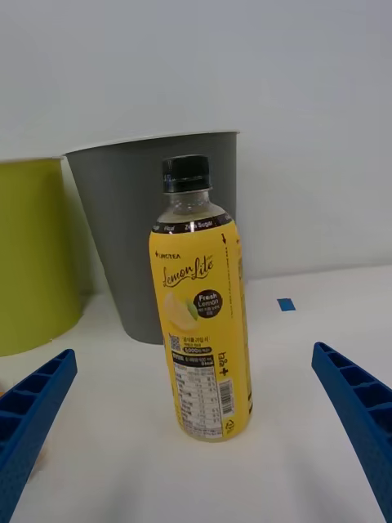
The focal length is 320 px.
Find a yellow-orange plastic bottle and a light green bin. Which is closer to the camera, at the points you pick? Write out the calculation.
Yellow-orange plastic bottle: pixel (202, 319), depth ~ 20.5 cm
Light green bin: pixel (33, 254), depth ~ 38.5 cm
Comparison: 20.5 < 38.5
Answer: yellow-orange plastic bottle
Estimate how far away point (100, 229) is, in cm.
34.6
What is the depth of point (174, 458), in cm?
23.4
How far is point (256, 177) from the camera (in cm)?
48.5
